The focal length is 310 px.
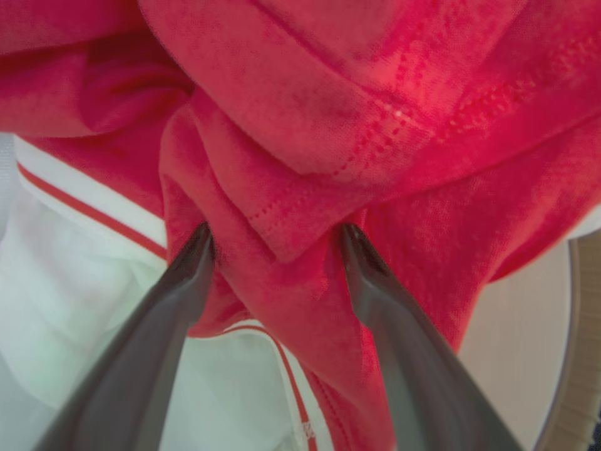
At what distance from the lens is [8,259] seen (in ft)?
0.36

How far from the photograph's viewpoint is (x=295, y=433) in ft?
0.48

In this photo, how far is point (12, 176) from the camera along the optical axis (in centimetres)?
10.9

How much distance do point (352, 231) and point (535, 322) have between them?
0.08m

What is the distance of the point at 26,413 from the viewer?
0.11 meters

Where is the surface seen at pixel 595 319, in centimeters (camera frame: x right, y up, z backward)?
(9.7, -3.1, -10.5)

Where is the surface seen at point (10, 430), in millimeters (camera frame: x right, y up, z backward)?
(-115, -83, -107)

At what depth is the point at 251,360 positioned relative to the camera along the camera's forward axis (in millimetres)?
152

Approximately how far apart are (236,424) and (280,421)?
0.072 feet

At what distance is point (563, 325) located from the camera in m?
0.11

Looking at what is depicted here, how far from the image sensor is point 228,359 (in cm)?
15.0

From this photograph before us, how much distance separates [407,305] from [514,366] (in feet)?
0.26

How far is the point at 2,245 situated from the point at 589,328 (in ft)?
0.72

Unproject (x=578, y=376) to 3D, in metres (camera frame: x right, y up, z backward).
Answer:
(0.093, -0.050, -0.107)

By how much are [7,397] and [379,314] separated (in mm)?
148

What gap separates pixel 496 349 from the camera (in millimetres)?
126

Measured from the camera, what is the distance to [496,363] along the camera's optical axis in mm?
125

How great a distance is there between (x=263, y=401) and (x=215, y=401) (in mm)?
24
